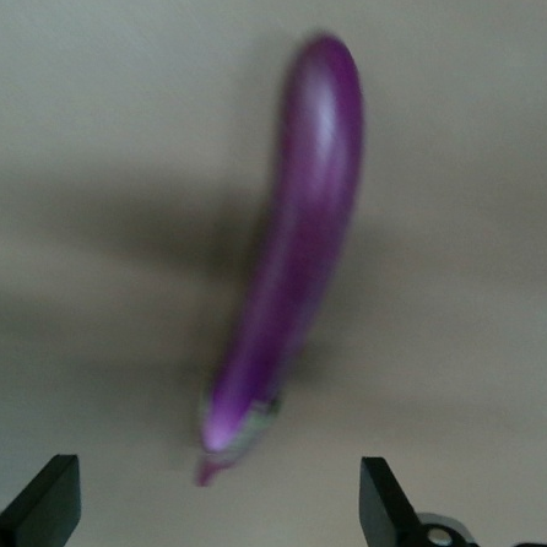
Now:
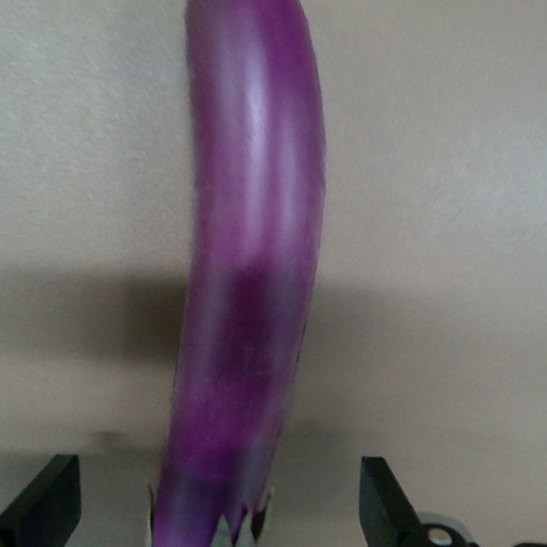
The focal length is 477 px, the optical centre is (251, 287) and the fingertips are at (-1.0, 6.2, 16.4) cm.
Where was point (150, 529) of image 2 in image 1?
[210, 399]
